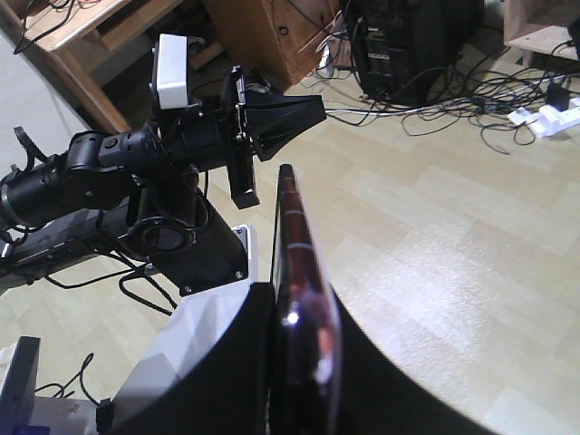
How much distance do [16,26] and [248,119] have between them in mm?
1550

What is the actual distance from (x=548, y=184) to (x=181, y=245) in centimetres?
129.3

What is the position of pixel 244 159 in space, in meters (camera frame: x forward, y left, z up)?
(0.398, 0.040, 0.040)

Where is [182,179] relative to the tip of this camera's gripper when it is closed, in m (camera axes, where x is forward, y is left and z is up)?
(0.309, 0.101, 0.054)

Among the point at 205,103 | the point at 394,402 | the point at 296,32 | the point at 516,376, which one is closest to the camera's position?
the point at 394,402

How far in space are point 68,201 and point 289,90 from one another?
5.873ft

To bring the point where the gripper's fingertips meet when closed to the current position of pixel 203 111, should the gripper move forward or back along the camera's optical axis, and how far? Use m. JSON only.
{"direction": "forward", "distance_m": 0.274}

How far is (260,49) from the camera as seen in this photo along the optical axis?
2.13m

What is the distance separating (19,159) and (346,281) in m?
1.31

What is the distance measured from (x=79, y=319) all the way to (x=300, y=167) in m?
1.00

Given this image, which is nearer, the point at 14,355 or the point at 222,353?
the point at 222,353

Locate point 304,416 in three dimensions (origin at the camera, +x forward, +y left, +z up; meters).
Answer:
(0.081, -0.003, -0.038)

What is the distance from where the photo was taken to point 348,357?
0.08 metres

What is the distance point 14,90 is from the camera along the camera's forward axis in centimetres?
162.4

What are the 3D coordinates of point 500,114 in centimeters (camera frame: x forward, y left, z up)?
(159.0, -74.4, 31.7)

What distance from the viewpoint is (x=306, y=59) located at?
6.934 feet

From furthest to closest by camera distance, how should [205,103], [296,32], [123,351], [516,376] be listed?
[296,32] → [123,351] → [516,376] → [205,103]

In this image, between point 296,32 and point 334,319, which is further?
point 296,32

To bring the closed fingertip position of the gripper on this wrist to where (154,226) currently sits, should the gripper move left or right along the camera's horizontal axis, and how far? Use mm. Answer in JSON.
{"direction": "left", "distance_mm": 124}

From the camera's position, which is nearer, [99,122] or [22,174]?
[22,174]

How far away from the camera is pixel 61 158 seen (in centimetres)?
43.2

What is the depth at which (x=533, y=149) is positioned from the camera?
4.809 ft

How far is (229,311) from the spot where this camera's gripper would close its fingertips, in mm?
478

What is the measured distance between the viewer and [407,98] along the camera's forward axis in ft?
5.72

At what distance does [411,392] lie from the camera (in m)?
0.07

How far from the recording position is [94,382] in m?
1.47
